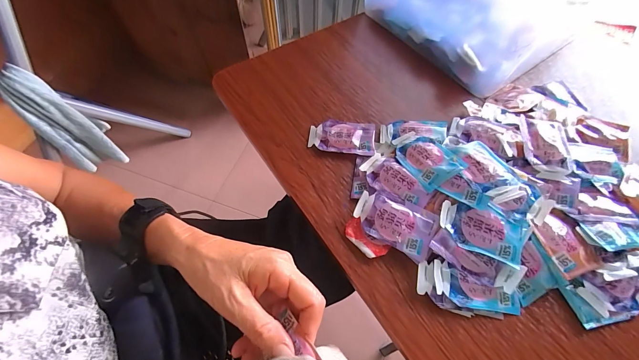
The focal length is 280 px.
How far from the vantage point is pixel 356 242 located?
27.6cm

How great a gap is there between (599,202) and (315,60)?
0.372 m

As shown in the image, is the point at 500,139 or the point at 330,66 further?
the point at 330,66

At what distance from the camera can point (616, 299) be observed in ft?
0.827

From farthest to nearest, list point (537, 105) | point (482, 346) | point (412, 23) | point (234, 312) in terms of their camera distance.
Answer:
1. point (412, 23)
2. point (537, 105)
3. point (482, 346)
4. point (234, 312)

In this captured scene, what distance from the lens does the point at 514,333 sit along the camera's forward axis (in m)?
0.246

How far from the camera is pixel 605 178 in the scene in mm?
298

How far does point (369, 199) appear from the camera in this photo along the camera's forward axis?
0.286 m

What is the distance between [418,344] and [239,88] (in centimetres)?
34.7

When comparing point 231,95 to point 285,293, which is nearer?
point 285,293

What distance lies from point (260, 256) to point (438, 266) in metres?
0.162

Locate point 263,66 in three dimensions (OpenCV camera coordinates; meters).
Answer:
(-0.078, -0.158, 0.395)

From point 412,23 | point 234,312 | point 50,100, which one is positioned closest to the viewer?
point 234,312

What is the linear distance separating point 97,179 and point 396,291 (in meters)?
0.339

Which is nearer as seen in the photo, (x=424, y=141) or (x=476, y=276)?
(x=476, y=276)

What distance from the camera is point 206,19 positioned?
827mm

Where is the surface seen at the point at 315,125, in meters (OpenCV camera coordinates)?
(-0.004, -0.068, 0.350)

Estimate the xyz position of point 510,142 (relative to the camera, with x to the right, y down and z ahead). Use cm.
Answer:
(21.1, -4.1, 31.2)

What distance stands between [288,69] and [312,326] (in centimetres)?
32.6

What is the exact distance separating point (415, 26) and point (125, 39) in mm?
947

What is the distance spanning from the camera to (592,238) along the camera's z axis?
0.875ft

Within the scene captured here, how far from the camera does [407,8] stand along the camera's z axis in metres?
0.418

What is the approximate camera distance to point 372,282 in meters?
0.263
